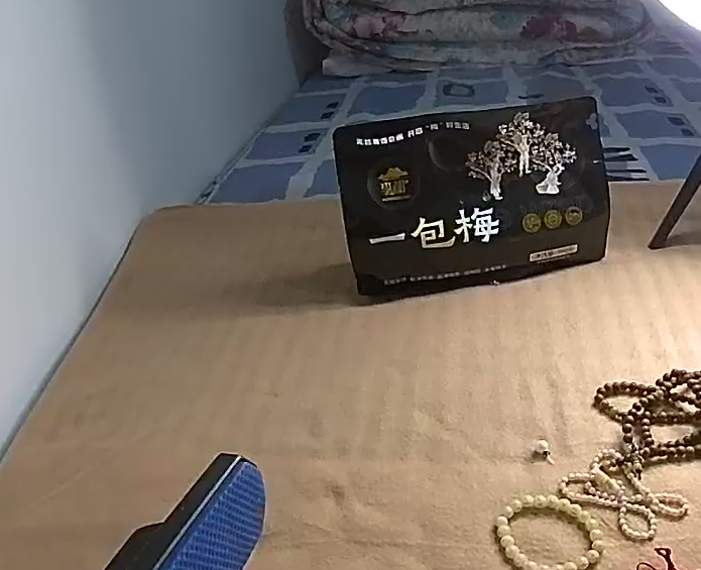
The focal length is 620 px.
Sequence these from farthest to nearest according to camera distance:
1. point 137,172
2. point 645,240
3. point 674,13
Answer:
point 137,172 → point 645,240 → point 674,13

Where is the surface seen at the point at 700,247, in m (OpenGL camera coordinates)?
(0.337, 0.038, -0.535)

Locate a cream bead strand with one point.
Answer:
(626, 499)

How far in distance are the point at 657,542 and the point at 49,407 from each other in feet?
1.592

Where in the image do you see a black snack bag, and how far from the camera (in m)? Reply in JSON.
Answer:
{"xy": [477, 197], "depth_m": 0.519}

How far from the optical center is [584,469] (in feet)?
1.173

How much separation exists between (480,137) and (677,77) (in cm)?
79.6

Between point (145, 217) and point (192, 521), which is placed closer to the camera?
point (192, 521)

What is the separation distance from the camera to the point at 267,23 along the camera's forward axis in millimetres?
1085

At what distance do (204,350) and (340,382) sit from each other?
135 millimetres

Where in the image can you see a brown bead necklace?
(687, 424)

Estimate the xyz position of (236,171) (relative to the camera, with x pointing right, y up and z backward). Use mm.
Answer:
(-176, 168, -917)

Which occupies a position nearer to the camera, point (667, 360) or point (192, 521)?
point (192, 521)

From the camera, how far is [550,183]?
1.692ft

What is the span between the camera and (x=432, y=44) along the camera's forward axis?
1.176m

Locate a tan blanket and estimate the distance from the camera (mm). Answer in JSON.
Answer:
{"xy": [331, 419], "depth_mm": 439}

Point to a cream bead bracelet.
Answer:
[551, 540]

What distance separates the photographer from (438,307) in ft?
1.728

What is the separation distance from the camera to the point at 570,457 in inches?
14.49

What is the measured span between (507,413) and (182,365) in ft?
0.901

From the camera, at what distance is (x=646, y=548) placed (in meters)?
0.300

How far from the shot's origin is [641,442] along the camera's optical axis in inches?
14.15
